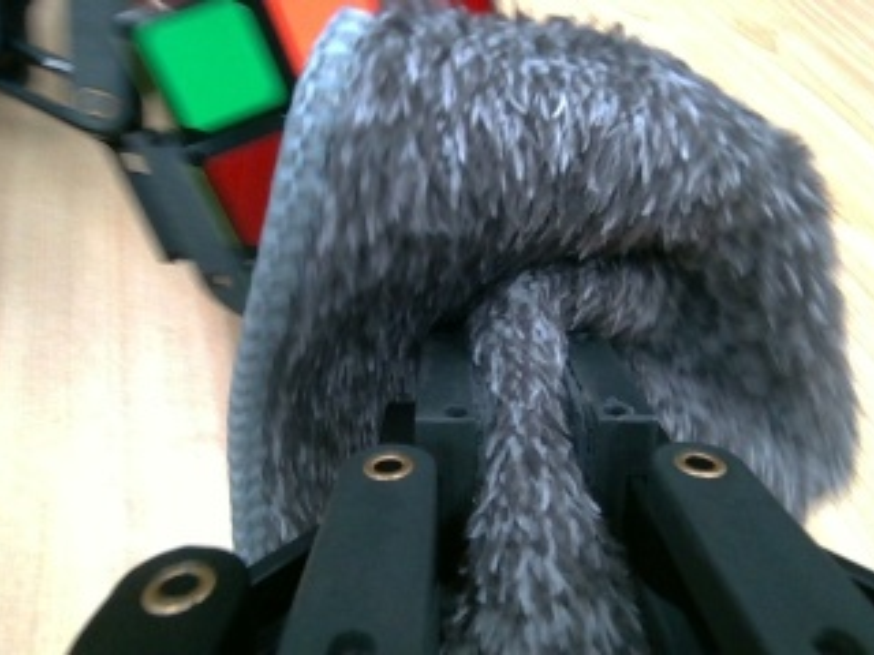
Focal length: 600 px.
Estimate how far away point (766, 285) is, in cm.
8.7
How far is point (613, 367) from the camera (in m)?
0.086
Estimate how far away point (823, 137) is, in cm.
30.2
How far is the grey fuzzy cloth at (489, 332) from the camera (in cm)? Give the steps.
Actual span ~ 9.4 cm
Edge pixels: (251, 291), (856, 397)
Span in pixels = sqrt((856 - 251)**2 + (397 - 291)**2) = 614 px
Depth = focal length * actual span / span in pixels = 600 * 9.4 / 614 = 9.2 cm
